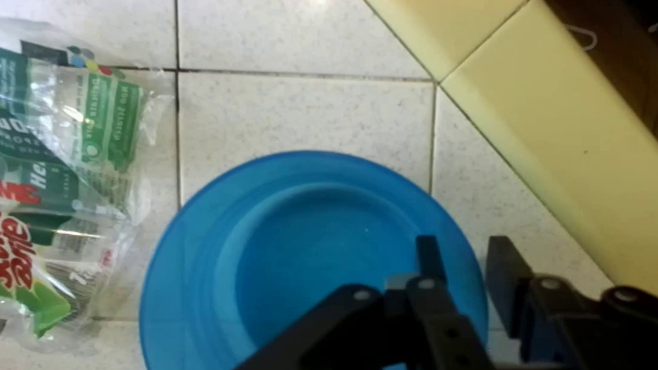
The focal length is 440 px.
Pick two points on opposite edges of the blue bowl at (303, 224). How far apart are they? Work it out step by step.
True size ~ 12.6 cm
Edges: (139, 314), (457, 227)
Size in the image = sqrt((457 - 139)**2 + (314 - 227)**2) = 330 px
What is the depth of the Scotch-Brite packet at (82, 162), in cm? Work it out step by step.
True size ~ 11.9 cm
Edges: (82, 41), (82, 325)
Size in the image = 325 - 41 = 284 px
Depth = focal length * true size / size in the image = 440 * 11.9 / 284 = 18.4 cm
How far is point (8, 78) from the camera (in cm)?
17.1
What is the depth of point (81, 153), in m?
0.18
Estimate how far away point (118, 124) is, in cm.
18.3
